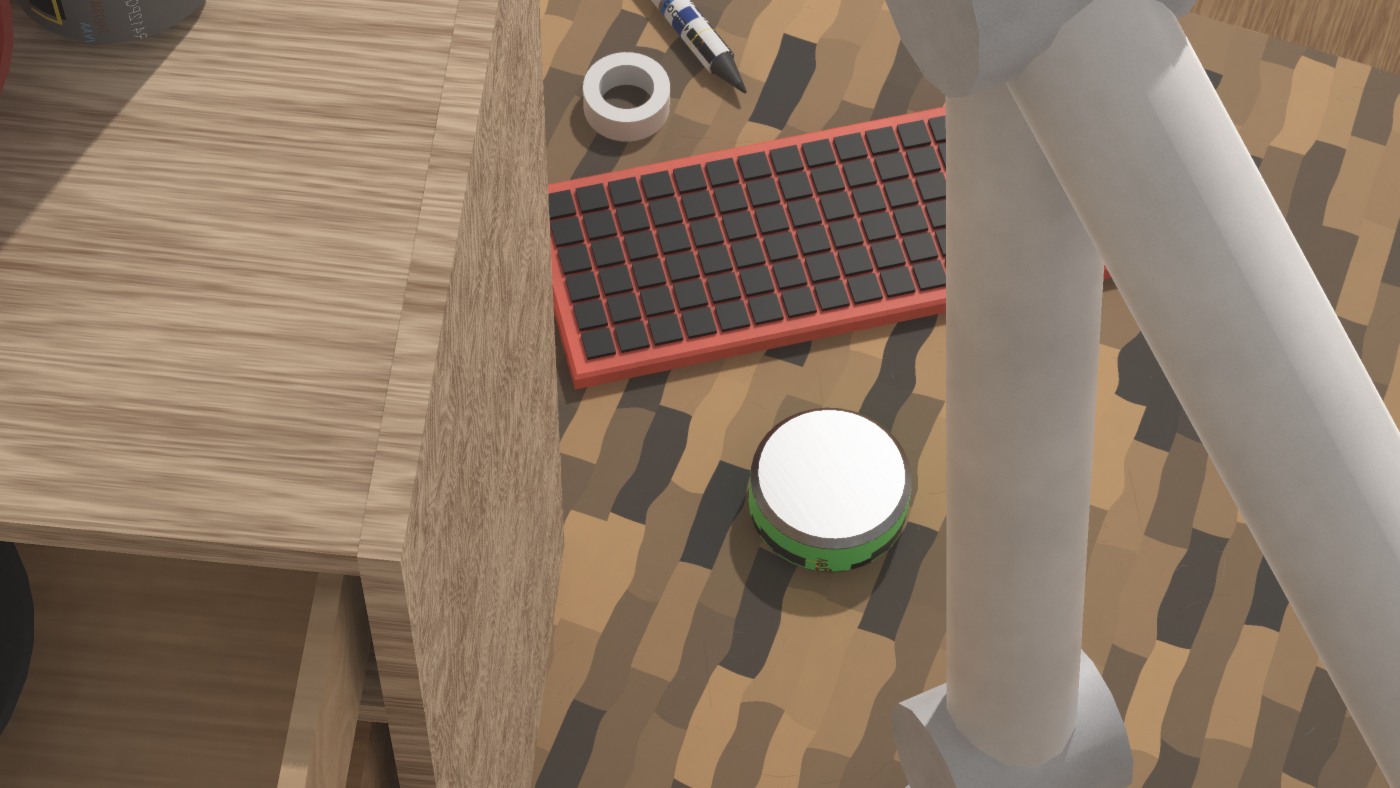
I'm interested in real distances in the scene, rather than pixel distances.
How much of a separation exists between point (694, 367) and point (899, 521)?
155 mm

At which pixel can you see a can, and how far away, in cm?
[829,489], 143.0 cm

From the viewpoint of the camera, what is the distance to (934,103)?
1.60 metres

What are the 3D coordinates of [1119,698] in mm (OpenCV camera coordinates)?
(216, 157, 1410)

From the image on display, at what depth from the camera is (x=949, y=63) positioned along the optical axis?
87.5 cm

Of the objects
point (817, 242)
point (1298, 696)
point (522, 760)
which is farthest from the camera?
point (817, 242)

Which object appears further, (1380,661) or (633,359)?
(633,359)

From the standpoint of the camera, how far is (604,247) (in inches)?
60.10

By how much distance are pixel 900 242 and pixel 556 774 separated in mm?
368

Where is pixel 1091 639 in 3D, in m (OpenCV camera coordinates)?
(0.204, 0.128, 1.427)

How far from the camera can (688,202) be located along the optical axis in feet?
5.06

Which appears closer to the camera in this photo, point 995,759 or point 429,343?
point 429,343

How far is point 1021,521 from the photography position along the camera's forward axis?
41.57 inches

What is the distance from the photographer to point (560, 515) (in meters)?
1.40

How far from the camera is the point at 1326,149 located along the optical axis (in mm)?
1593

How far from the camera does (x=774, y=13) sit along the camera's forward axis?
1.64m

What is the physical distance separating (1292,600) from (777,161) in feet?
2.31

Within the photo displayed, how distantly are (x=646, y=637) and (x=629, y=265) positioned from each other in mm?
223
